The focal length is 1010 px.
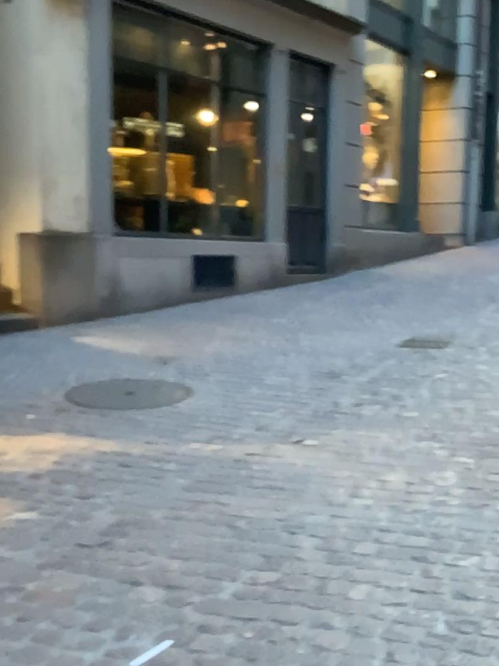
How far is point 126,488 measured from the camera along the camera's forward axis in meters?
3.92

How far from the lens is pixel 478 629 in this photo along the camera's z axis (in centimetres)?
257

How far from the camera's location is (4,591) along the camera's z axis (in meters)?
2.96

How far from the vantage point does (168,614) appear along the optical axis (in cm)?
275

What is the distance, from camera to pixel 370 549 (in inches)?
124

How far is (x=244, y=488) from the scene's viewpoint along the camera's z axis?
3853mm

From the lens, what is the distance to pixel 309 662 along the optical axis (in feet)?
8.02

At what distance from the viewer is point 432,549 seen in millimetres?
3130
